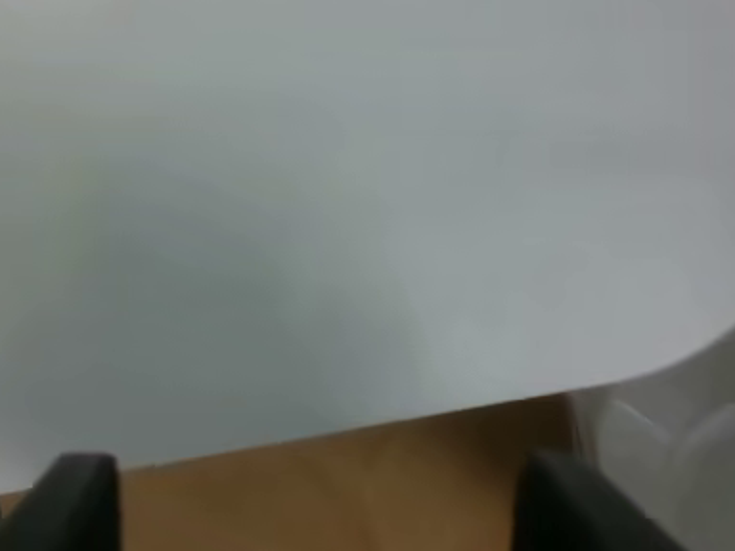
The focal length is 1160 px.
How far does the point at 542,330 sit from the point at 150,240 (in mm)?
98

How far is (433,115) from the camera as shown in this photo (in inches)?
10.12

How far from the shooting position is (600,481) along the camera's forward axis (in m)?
0.115

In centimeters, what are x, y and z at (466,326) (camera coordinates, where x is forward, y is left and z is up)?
(28.6, -2.4, -1.2)

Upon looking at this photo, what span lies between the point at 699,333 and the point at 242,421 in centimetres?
11.5

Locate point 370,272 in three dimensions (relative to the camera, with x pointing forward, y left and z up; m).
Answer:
(0.277, -0.001, 0.001)

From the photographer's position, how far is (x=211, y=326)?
0.282 m

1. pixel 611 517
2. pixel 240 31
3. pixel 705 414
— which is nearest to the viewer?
pixel 611 517

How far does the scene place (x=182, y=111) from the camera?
254 millimetres

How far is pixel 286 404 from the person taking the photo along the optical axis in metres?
0.295

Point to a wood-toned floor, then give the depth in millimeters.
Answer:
(326, 530), 692 millimeters

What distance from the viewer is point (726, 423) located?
56.6 cm

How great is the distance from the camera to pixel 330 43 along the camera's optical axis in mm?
247

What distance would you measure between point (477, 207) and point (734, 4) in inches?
2.69

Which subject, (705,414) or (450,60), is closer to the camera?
(450,60)

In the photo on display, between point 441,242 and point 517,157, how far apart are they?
1.06 inches

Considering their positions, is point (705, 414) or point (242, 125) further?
point (705, 414)

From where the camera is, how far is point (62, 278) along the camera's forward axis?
0.894 ft
